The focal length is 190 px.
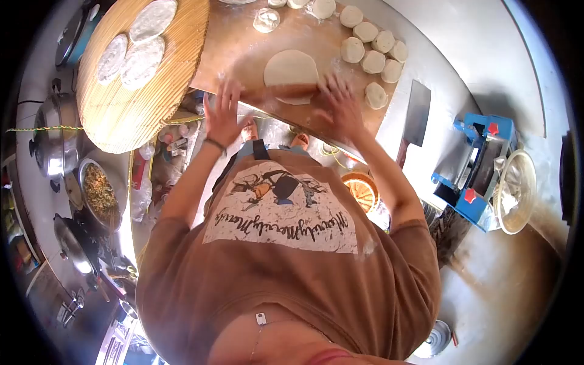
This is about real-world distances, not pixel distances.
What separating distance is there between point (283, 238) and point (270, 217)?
0.031m

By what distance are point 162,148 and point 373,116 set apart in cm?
149.4

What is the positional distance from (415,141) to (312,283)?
23.20 inches

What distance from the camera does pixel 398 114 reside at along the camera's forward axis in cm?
49.1

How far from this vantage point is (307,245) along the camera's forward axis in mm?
194

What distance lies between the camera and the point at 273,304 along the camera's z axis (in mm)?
158

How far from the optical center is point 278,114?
0.475 meters

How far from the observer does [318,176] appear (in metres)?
0.372

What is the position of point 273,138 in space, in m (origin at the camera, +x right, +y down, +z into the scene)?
(-0.120, -0.299, 1.344)

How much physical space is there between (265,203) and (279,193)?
0.096 ft

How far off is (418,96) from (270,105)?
48.4cm

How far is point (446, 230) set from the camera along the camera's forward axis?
1.945m

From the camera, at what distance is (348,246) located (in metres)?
0.195

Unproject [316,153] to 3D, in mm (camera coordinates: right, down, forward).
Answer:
(199, -202, 1402)

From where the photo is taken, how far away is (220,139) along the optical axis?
36.7 cm

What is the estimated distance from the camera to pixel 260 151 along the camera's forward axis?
45.8cm

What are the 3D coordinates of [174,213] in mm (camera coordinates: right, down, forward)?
(-211, 61, 291)
